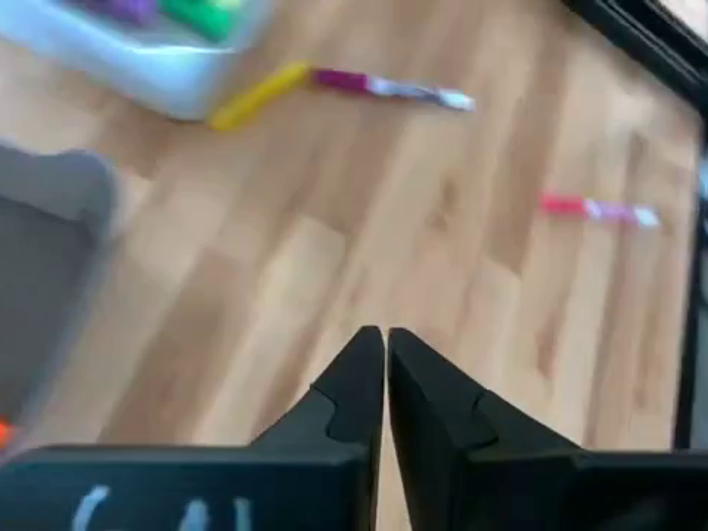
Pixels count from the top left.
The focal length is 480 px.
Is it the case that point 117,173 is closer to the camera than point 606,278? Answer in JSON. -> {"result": true}
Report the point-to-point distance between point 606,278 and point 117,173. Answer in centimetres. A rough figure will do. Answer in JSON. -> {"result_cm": 39}
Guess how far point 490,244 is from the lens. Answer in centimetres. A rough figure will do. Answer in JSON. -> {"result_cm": 37}
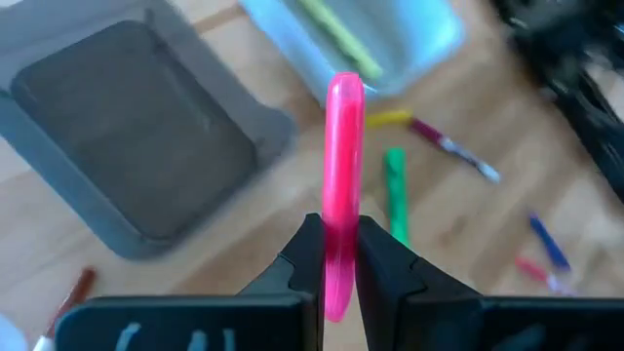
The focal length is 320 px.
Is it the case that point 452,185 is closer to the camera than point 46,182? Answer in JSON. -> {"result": false}
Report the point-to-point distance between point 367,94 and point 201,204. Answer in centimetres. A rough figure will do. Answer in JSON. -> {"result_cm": 17}
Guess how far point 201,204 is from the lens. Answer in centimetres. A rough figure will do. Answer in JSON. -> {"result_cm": 27}
